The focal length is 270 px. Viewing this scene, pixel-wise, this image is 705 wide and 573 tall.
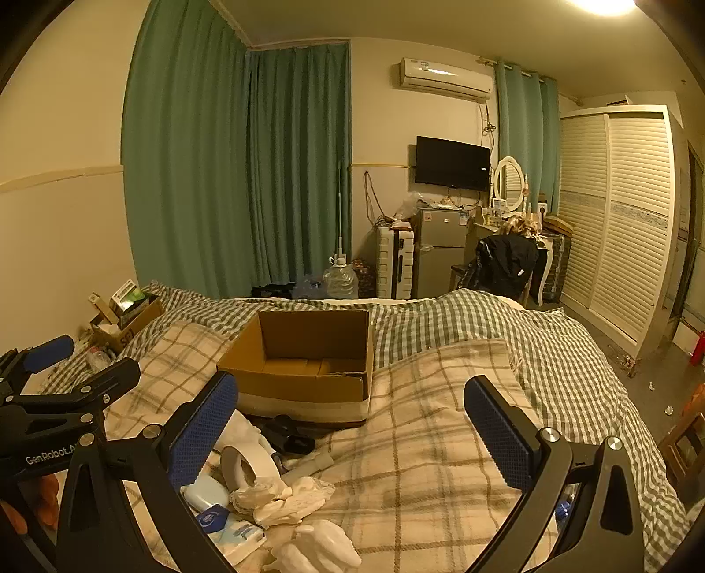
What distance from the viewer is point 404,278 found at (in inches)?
83.74

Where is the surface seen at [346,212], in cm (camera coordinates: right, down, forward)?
(-5.5, -74.7, 235.8)

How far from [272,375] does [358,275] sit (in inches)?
74.78

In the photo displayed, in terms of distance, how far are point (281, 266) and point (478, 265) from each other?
1.78 metres

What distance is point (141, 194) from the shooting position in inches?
33.61

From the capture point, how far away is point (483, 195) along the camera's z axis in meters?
2.24

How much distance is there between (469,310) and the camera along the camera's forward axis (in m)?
0.54

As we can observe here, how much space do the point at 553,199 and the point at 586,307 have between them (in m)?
1.19

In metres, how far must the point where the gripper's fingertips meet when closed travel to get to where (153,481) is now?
0.10

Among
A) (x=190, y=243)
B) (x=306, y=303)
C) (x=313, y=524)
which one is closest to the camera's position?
(x=313, y=524)

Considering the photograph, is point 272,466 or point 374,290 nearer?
point 272,466

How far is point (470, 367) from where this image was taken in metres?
0.41

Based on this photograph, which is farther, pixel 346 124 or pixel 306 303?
pixel 346 124

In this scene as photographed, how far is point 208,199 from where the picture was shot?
1509 mm

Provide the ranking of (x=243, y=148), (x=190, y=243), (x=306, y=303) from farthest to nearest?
(x=243, y=148) > (x=190, y=243) > (x=306, y=303)

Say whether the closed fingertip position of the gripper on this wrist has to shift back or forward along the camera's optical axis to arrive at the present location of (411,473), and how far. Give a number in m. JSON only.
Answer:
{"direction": "forward", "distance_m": 0.097}

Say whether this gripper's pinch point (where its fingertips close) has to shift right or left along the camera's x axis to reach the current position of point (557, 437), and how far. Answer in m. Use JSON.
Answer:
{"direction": "right", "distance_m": 0.062}

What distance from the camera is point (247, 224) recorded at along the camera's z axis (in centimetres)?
226.5

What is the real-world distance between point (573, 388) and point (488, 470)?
0.34 metres

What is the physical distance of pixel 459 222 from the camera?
202.1 centimetres

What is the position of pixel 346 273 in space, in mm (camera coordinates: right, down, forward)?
(-43, -162, 1930)

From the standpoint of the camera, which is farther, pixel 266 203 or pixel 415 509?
pixel 266 203

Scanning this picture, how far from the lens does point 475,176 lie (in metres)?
2.14

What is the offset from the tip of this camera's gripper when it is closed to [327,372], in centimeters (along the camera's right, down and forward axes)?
(-4.8, 10.8, 37.0)

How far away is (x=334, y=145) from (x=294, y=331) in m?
2.15

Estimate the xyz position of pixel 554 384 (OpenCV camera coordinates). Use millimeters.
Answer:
(386, 170, 394)

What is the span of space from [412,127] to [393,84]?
0.47 m
